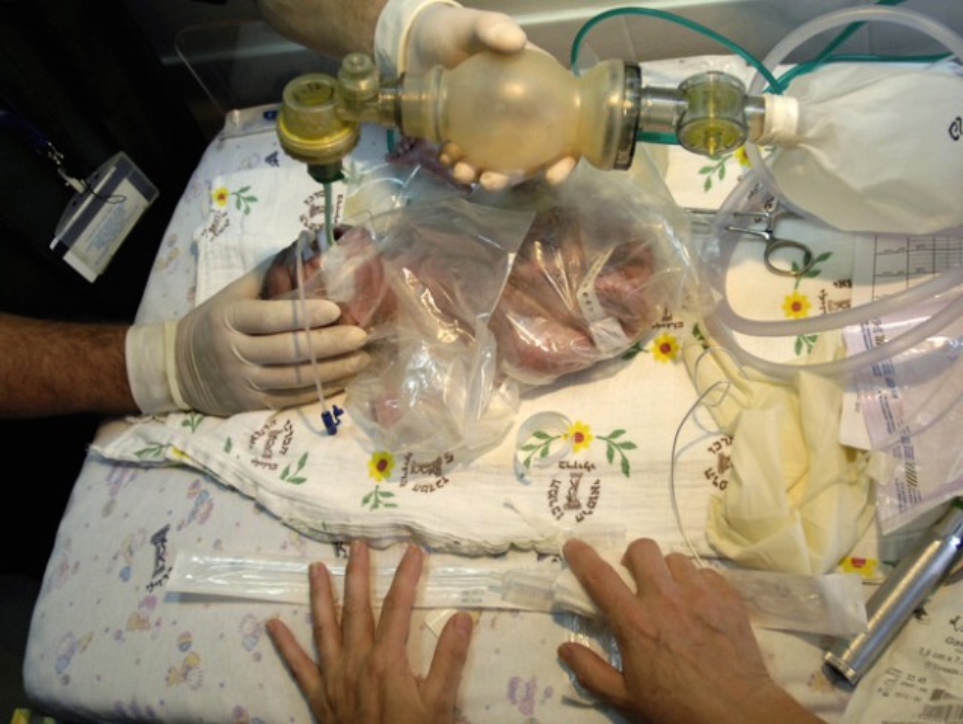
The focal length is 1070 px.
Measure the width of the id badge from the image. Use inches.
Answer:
2.3 in
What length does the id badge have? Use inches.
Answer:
4.1 in
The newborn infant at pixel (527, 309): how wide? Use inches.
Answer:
4.3 in
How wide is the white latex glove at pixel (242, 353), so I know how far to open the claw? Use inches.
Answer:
3.5 in
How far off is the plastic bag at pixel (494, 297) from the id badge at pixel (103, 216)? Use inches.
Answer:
16.3 in
